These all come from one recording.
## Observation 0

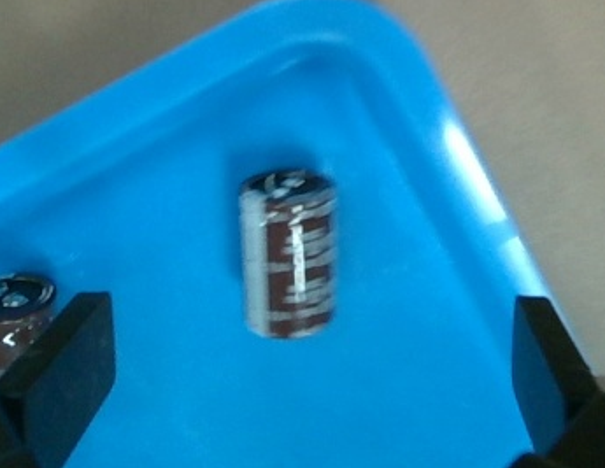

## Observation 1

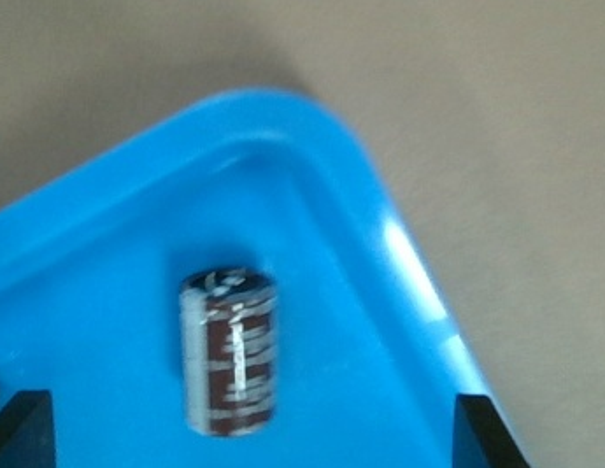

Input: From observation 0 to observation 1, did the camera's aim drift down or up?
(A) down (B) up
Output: (B)
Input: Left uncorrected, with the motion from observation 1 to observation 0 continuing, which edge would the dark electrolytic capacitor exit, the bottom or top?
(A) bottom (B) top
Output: (B)
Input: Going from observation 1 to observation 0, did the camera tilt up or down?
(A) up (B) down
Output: (B)
